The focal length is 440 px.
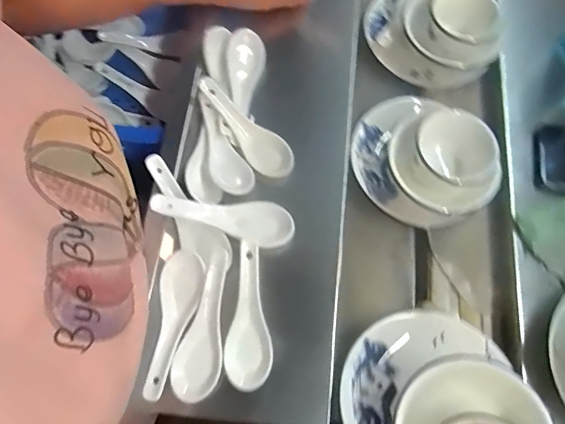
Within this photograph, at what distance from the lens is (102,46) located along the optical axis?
58.3 centimetres

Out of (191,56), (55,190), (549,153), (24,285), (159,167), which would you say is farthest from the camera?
(191,56)

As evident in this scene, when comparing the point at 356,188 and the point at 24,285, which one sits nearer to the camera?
the point at 24,285

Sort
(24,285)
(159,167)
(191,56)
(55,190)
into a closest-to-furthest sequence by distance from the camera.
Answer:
1. (24,285)
2. (55,190)
3. (159,167)
4. (191,56)

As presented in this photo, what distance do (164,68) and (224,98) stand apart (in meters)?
0.18

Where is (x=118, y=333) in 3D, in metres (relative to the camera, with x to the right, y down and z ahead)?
(-0.096, 0.071, 0.262)

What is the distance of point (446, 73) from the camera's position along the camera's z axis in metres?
0.51

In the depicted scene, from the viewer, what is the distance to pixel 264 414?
0.37 m

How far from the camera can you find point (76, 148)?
273mm

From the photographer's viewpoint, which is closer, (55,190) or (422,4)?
(55,190)

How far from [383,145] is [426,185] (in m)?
0.07

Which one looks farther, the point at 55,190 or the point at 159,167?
the point at 159,167

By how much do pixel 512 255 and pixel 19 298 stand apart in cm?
42.1

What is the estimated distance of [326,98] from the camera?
63.7cm

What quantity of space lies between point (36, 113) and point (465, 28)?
0.42m

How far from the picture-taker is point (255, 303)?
1.270 ft

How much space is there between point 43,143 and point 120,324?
0.367 feet

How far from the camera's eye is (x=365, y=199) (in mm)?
450

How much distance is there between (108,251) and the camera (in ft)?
0.90

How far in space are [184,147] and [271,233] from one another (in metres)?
0.13

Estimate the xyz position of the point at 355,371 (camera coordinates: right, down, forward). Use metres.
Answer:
(0.064, 0.141, 0.388)

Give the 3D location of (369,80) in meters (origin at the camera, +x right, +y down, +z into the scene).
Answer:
(0.103, -0.154, 0.518)

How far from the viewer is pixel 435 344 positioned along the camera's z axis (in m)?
0.40
